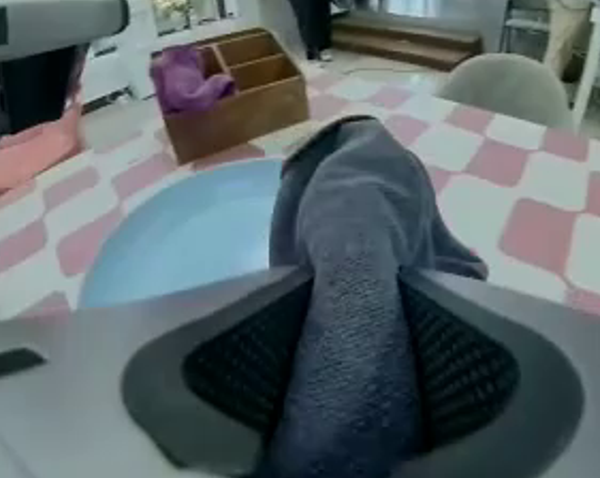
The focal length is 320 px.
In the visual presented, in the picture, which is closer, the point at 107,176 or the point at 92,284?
the point at 92,284

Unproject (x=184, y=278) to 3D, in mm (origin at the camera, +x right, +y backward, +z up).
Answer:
(-99, -293, -37)

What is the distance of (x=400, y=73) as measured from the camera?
2.381m

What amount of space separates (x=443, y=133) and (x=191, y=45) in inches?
13.65

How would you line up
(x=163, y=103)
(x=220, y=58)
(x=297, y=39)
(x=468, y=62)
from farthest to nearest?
1. (x=297, y=39)
2. (x=468, y=62)
3. (x=220, y=58)
4. (x=163, y=103)

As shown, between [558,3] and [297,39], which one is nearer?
[558,3]

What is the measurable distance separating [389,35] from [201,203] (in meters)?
3.313

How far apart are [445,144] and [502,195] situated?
0.108m

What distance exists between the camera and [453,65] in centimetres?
220.4

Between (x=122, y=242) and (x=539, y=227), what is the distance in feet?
1.247

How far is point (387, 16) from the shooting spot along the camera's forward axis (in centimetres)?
300.5

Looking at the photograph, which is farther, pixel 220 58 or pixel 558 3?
pixel 558 3

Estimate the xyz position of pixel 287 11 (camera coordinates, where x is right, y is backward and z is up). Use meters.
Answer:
(-0.217, -2.745, 2.265)

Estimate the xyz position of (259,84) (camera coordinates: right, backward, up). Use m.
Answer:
(-0.065, -0.431, 0.217)

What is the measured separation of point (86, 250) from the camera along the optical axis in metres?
0.331

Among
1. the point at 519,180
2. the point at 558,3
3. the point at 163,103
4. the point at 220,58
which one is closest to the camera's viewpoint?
the point at 519,180

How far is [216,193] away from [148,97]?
287.4 centimetres

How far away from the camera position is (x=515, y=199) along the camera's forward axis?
28.5 cm

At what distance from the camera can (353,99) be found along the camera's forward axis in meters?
0.475

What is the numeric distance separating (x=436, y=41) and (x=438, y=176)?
294.8 cm

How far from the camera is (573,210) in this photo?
25.8cm

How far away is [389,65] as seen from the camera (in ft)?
8.400

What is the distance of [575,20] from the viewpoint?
1.062 metres
